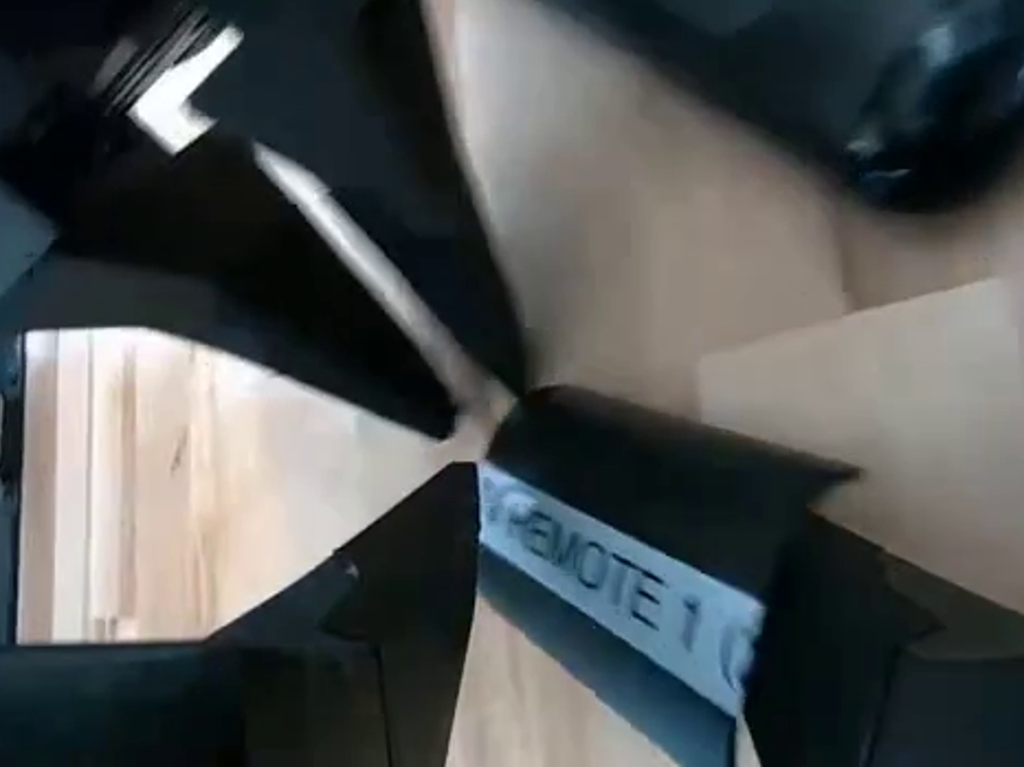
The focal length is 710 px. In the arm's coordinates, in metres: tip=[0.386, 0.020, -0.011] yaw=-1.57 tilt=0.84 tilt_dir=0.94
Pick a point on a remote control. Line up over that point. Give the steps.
Remote control: at (647, 581)
Spot straight below the gripper: (586, 491)
Error right in the picture ≈ 0.018 m
Error up in the picture ≈ -0.010 m
Picture right, in the arm's axes = (cos(yaw), sin(yaw)) = (cos(-1.57), sin(-1.57)) = (0.001, -1.000)
Picture up, in the arm's axes = (-sin(yaw), cos(yaw)) = (1.000, 0.001)
Move = error right · picture right + error up · picture up = 0.018 · (0.001, -1.000) + (-0.010) · (1.000, 0.001) = (-0.010, -0.018) m
Goal = tip + move = (0.386, 0.020) + (-0.010, -0.018) = (0.376, 0.002) m
Distance to move = √((-0.010)² + (-0.018)²) = 0.021 m
Lined up to begin with (within 0.02 m)? 0.021 ≥ 0.02, so no
